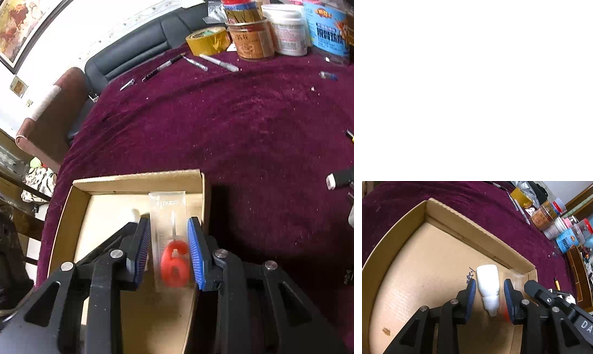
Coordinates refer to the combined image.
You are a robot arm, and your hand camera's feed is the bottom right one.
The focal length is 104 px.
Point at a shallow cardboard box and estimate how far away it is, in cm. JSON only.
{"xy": [403, 236], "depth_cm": 8.5}
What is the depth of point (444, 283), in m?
0.105
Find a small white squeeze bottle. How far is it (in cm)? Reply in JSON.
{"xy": [488, 285], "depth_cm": 11.3}
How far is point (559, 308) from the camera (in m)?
0.062
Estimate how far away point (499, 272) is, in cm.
15.7
